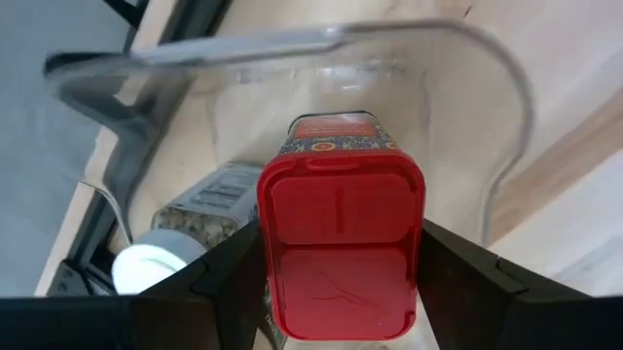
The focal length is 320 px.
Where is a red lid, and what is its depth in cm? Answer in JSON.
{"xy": [340, 233], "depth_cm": 8.9}
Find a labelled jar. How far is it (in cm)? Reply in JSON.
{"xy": [210, 198], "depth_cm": 16.1}
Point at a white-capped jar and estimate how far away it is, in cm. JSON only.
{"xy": [147, 264], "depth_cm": 12.5}
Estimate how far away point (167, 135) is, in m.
0.230
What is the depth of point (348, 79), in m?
0.188
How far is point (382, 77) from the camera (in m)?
0.184
